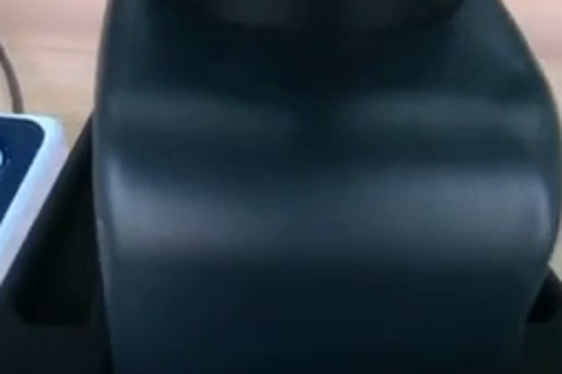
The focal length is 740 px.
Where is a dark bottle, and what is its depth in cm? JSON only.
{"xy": [329, 130], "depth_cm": 5.7}
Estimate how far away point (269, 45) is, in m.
0.06
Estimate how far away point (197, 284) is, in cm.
6.0
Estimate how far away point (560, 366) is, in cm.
7.6
